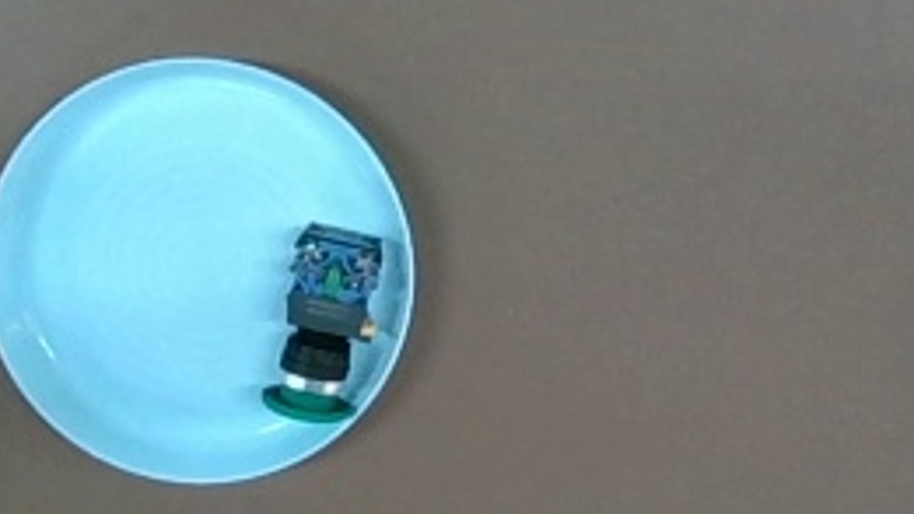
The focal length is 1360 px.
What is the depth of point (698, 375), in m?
0.593
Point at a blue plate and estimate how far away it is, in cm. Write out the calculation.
Pixel: (103, 298)
Endpoints: (197, 57), (197, 484)
Apparent size = 484 - 57 = 427 px
Actual size ≈ 18.4 cm
Depth = focal length * actual size / apparent size = 1360 * 18.4 / 427 = 58.6 cm
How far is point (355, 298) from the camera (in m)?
0.566
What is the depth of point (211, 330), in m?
0.591
